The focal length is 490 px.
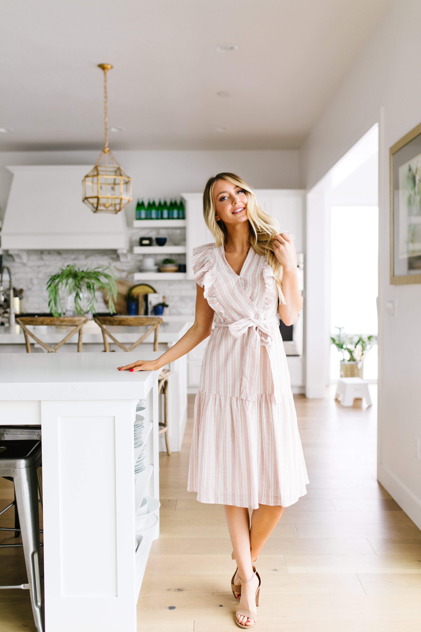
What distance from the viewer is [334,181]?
4820mm

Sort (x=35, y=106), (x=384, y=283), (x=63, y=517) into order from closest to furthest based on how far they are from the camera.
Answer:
(x=63, y=517) → (x=384, y=283) → (x=35, y=106)

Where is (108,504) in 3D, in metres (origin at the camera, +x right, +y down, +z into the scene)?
(-0.32, 0.59, 1.53)

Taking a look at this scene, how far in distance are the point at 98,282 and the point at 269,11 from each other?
2054 millimetres

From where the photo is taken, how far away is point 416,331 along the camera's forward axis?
240 centimetres

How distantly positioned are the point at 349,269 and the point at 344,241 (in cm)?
36

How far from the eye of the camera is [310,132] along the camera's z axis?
5.13m

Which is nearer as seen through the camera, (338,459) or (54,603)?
(54,603)

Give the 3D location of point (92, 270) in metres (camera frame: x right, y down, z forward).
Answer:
(-1.41, -0.55, 5.88)

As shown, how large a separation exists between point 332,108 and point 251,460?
11.5 feet

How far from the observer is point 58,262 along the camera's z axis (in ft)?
19.4

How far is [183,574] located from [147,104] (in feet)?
12.4

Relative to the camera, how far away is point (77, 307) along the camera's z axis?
360cm

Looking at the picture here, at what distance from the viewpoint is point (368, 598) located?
1788 mm

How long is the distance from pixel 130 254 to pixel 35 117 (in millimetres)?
1832

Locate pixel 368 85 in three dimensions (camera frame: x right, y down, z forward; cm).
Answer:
(101, -148, 316)

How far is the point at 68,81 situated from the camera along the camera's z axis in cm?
386

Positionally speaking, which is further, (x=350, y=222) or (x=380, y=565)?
(x=350, y=222)

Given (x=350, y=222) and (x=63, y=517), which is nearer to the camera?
(x=63, y=517)

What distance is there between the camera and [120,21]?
9.75 feet

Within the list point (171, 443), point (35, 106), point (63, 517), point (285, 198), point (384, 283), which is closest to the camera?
point (63, 517)

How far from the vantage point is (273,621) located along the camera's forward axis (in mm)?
1661

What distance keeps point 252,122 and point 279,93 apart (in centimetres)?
79
